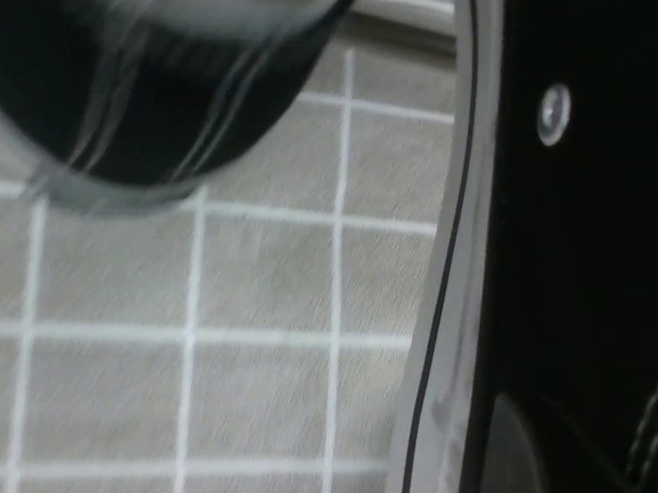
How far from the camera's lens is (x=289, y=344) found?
9.88 inches

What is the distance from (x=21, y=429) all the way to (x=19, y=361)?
20mm

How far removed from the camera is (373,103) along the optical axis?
273mm

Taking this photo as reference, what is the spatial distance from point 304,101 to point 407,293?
0.075m

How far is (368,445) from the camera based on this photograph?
25.8 cm

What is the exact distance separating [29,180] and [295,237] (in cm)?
8.7

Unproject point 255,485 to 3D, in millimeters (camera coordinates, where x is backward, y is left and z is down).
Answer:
(-241, 23, 76)

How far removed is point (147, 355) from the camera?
0.763ft

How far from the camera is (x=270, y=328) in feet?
0.817

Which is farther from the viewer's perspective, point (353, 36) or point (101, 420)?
point (353, 36)

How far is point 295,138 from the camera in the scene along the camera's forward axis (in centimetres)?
26.0

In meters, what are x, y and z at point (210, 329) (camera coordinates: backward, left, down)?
(-0.241, 0.038, 0.027)

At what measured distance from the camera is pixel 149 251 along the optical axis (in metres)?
0.237

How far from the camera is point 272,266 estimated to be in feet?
0.826

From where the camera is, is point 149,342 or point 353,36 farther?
point 353,36

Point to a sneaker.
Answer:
(621, 196)

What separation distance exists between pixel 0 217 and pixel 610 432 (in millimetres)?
182

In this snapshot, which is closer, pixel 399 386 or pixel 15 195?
pixel 15 195
